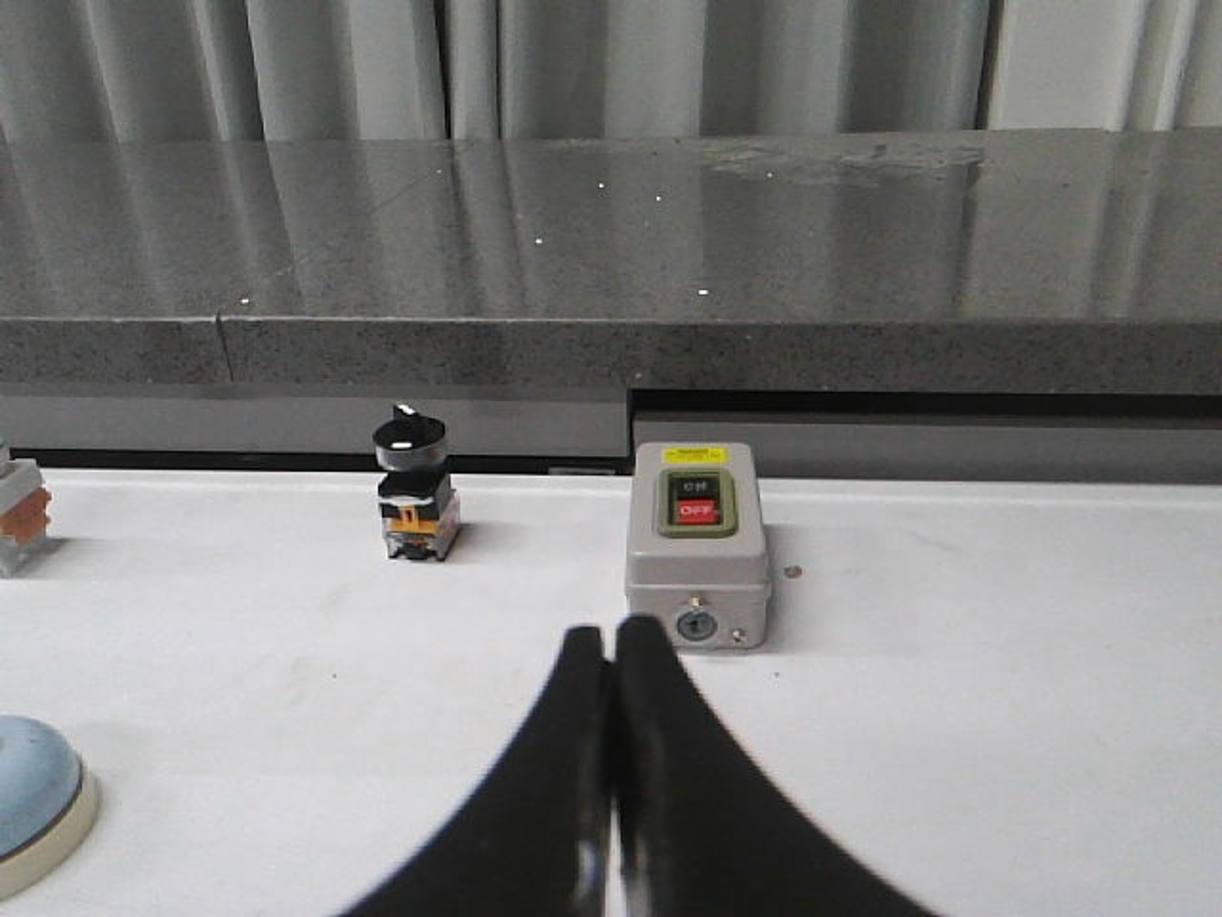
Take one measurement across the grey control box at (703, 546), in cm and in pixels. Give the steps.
Real span ≈ 5.5 cm
Endpoints: (629, 546), (764, 546)
Span in pixels = 764 − 629 = 135 px
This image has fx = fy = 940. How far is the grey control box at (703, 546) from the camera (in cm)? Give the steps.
Distance from the camera = focal length × real span ÷ span in pixels = 940 × 5.5 ÷ 135 = 38.3 cm
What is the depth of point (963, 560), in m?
0.451
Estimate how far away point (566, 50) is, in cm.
104.8
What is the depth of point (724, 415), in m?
0.521
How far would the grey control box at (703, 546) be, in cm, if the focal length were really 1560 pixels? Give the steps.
Distance from the camera = focal length × real span ÷ span in pixels = 1560 × 5.5 ÷ 135 = 63.6 cm
